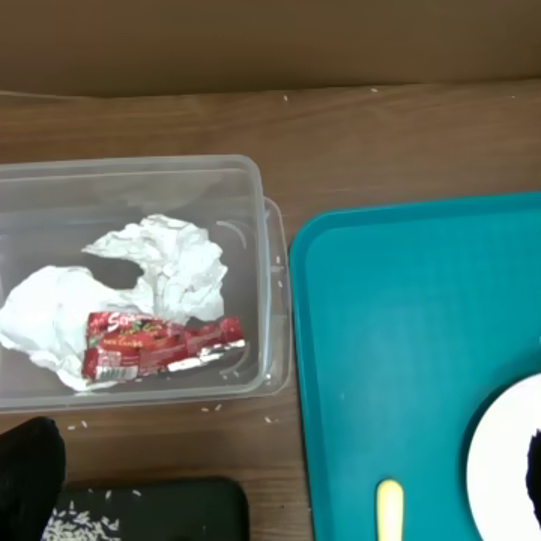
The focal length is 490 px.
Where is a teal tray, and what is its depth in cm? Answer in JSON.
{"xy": [457, 295], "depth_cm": 46.3}
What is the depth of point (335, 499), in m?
0.417
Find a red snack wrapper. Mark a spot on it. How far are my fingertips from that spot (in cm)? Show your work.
Where the fingertips would meet: pixel (294, 444), depth ~ 9.5 cm
Red snack wrapper: pixel (140, 346), depth ~ 42.1 cm
Ahead = object depth - fingertip depth = 42.1 - 9.5 = 32.6 cm
Right of the fingertips ~ -13.6 cm
Down from the fingertips ~ 3.1 cm
Distance = sqrt(ahead**2 + right**2 + down**2) = sqrt(32.6**2 + (-13.6)**2 + 3.1**2) = 35.5 cm
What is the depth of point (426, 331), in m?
0.454
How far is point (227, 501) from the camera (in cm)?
41.5
